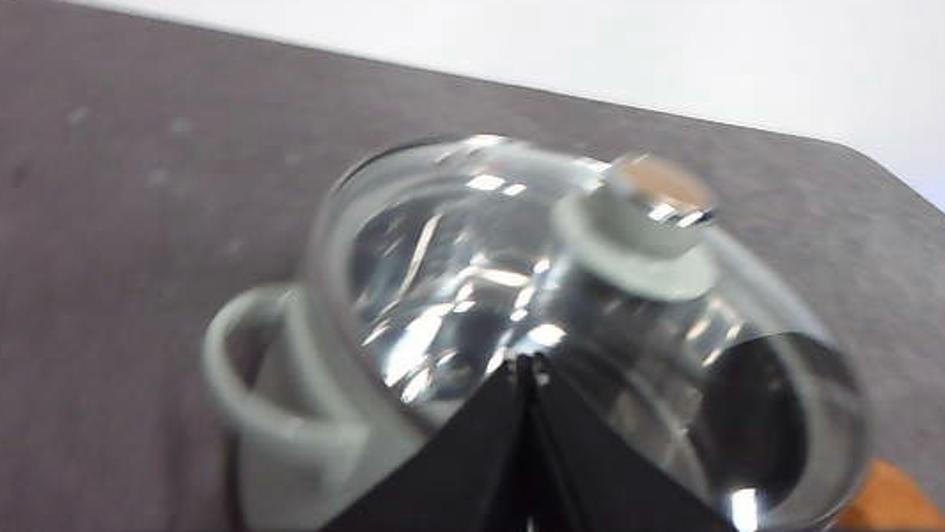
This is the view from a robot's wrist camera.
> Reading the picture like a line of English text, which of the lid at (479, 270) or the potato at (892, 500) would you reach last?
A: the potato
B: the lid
A
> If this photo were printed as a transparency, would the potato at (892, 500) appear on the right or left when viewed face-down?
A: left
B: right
A
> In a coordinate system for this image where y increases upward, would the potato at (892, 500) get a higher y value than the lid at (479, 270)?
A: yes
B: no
B
